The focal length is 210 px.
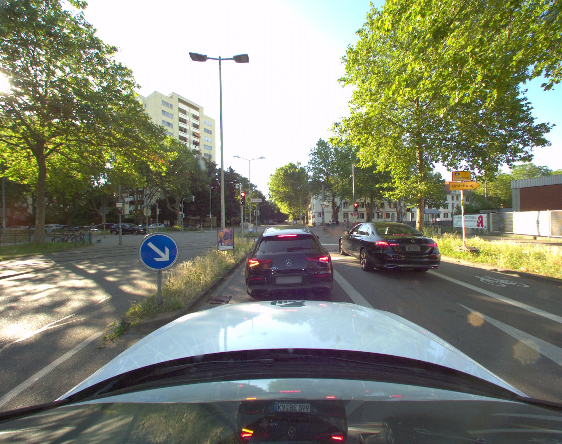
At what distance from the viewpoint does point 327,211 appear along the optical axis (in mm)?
58158

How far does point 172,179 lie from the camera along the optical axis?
1444 inches

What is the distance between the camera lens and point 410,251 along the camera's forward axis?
5.32m

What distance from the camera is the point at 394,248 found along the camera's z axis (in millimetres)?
5356

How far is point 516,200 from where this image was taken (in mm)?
20416

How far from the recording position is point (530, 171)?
7668cm

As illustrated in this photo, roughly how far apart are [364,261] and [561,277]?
4.46 m

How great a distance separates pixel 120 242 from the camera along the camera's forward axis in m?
18.0

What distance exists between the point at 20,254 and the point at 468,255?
22.0 metres

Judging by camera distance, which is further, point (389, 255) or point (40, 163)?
point (40, 163)

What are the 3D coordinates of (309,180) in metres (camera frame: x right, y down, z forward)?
(5.53, -8.95, 47.62)

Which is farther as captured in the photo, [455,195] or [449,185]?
[455,195]

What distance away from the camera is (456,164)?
57.8 feet

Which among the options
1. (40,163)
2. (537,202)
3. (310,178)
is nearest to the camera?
(40,163)

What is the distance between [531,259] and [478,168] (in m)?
12.2

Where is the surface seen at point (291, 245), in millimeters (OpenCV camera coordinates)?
(117, 462, 4042)

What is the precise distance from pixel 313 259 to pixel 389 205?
64.5 m

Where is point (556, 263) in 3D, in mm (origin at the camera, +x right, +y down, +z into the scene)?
(8041, 1236, 6238)

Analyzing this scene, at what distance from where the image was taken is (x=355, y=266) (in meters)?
6.86

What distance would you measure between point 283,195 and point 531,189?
58.5 metres

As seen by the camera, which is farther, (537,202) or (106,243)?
(537,202)

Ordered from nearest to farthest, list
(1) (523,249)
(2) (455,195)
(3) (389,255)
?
(3) (389,255) < (1) (523,249) < (2) (455,195)

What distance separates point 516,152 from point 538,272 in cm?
1291
